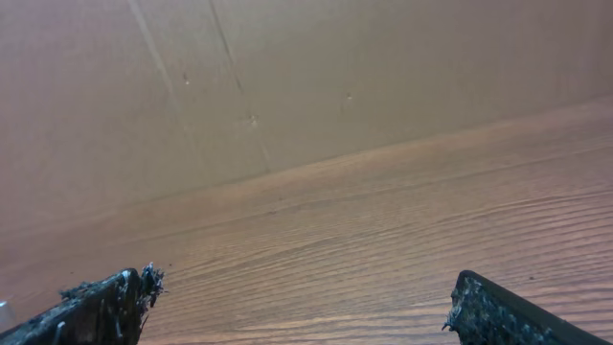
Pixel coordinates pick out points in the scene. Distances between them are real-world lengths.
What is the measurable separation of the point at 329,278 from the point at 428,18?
1.455ft

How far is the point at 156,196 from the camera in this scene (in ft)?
2.322

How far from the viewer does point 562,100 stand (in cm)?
54.9

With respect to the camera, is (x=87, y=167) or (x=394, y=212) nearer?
(x=394, y=212)

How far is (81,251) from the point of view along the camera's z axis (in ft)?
1.913

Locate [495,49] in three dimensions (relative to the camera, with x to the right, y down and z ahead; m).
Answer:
(0.325, -0.206, 0.523)

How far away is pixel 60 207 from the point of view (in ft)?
2.445

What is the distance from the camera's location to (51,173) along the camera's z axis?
70.6 centimetres

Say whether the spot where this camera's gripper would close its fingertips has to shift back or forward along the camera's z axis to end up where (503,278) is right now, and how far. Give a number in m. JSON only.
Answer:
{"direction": "forward", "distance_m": 0.187}

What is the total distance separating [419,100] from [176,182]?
20.85 inches

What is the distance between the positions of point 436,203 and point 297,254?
19.2 cm

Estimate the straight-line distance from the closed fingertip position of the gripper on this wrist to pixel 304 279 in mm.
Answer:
275

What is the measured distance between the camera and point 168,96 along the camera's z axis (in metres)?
0.608

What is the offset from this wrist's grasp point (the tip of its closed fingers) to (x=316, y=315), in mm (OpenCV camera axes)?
(13, 108, 212)

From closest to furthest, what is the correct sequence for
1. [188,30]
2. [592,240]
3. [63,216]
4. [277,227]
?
[592,240]
[277,227]
[188,30]
[63,216]

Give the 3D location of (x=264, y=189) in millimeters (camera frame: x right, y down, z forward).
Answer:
(-74, 35, 591)

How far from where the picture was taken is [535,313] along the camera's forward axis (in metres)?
0.066

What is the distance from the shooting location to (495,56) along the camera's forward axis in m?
0.528

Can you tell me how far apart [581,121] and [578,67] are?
0.380ft

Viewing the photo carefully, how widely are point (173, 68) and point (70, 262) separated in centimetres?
40.3

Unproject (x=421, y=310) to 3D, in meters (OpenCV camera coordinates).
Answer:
(0.106, 0.125, 0.279)

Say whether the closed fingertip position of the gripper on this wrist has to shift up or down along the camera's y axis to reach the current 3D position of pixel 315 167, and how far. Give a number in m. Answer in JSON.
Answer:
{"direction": "up", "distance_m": 0.042}

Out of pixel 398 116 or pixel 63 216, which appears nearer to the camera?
pixel 398 116

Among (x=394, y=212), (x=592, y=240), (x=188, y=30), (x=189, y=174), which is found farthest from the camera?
(x=189, y=174)

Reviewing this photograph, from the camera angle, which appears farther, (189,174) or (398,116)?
(189,174)

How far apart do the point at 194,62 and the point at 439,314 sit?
552 millimetres

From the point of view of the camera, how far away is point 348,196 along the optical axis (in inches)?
19.01
